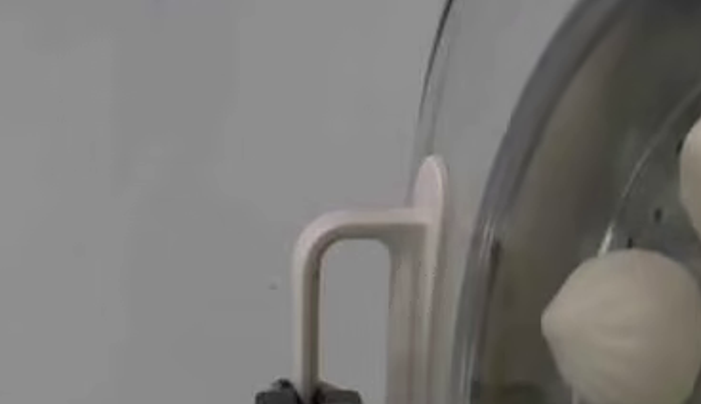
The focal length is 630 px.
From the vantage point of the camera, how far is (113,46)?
0.508 meters

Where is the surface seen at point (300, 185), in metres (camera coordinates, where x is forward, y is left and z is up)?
(0.535, 0.045, 0.013)

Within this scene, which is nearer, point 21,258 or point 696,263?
point 696,263

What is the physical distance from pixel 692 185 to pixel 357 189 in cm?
31.0

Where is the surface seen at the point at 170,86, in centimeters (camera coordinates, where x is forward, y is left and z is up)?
(51.5, 15.1, 9.6)

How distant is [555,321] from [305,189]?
28.0 cm

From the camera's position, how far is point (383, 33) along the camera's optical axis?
0.533m

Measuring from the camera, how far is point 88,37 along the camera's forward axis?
50.6cm

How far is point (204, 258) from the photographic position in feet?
1.738

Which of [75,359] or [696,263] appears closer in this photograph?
[696,263]

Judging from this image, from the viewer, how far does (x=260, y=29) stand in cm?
51.9

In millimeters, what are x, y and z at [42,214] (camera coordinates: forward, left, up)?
(512, 266, -10)

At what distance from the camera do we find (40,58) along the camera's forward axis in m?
0.504

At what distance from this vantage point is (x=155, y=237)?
52.4 cm

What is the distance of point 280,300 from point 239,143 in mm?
139

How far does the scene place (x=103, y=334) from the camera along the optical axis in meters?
0.526

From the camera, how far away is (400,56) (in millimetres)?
537

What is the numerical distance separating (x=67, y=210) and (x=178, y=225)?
0.097 metres

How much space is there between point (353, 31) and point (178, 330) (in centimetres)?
29.5

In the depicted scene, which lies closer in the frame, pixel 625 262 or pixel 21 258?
pixel 625 262
